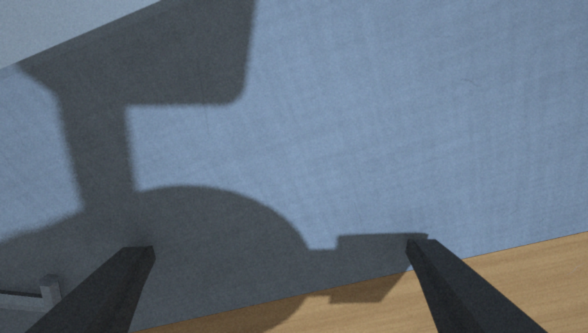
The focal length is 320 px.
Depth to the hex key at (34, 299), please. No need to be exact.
Around 0.10 meters.
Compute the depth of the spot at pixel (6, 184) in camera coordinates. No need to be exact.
Around 0.08 meters.
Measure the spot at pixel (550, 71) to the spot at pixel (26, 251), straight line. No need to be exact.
Around 0.15 meters.
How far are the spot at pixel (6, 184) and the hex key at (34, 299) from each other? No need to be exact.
Around 0.04 meters.
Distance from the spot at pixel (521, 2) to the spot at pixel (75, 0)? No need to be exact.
Around 0.99 meters.
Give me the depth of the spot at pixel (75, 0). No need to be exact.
Around 0.78 meters.
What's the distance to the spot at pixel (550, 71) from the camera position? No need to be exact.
Around 0.07 meters.
